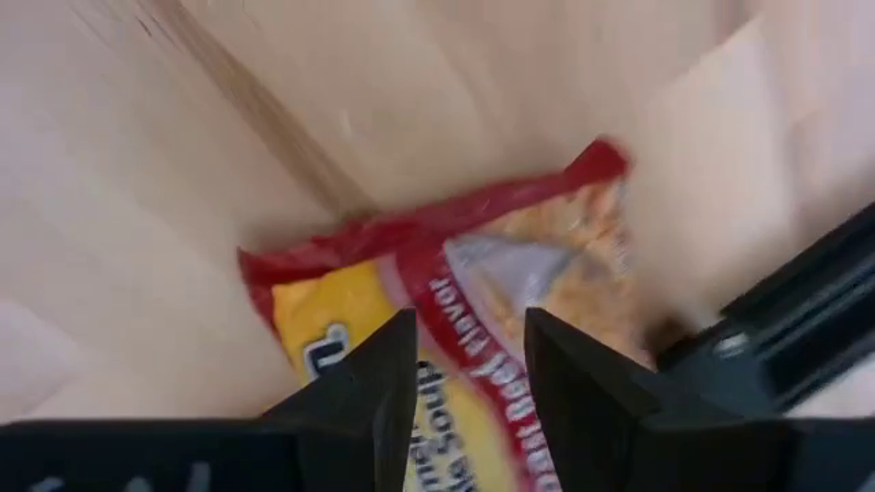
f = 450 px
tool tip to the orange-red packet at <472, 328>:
0.4 inches
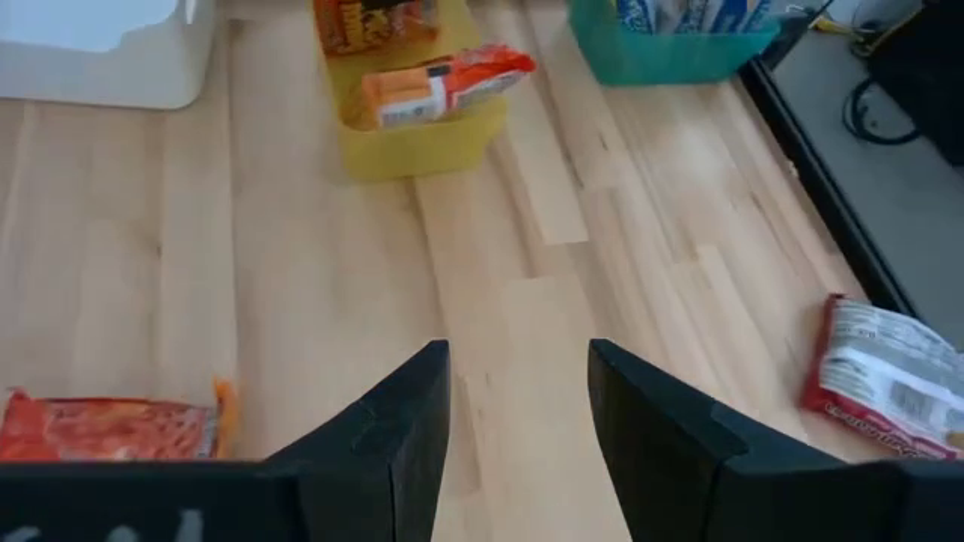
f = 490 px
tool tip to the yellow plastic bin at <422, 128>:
10.5 inches
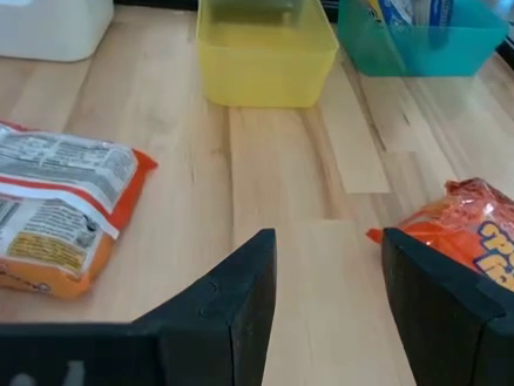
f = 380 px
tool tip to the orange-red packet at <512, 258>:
7.5 inches
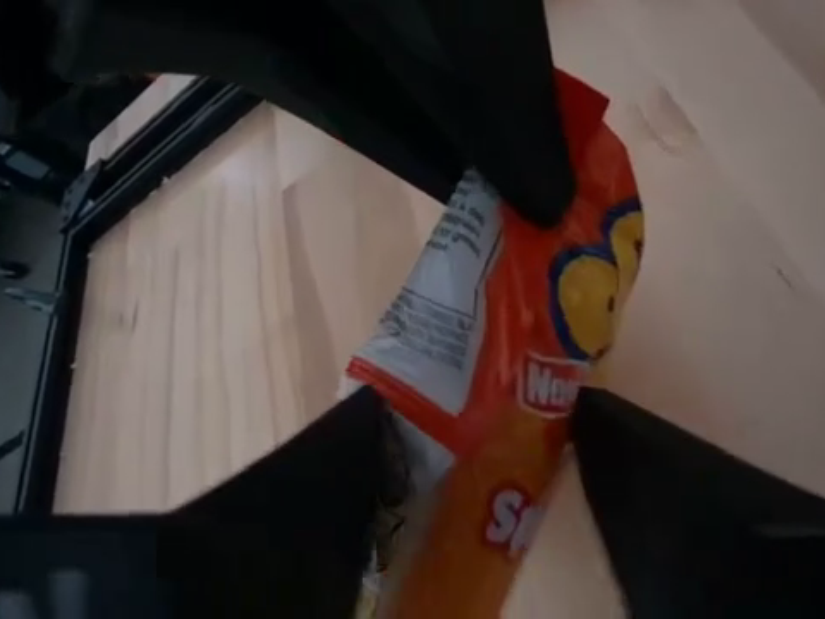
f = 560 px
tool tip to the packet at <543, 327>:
1.0 inches
